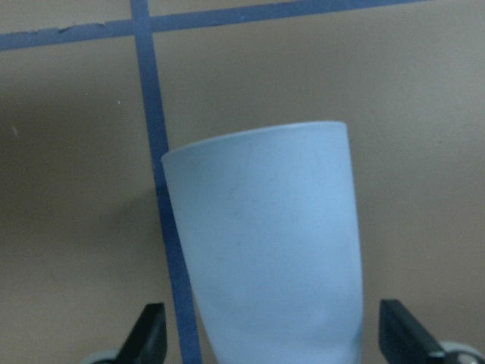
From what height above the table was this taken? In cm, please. 21.8
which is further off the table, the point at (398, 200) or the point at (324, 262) point at (324, 262)
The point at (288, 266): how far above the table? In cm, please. 6.0
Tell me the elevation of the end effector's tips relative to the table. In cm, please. 5.6
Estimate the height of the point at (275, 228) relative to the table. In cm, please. 6.2
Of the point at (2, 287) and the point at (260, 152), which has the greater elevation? point at (260, 152)
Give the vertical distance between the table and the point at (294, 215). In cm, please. 6.3
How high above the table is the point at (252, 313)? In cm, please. 5.3
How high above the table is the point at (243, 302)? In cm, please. 5.3
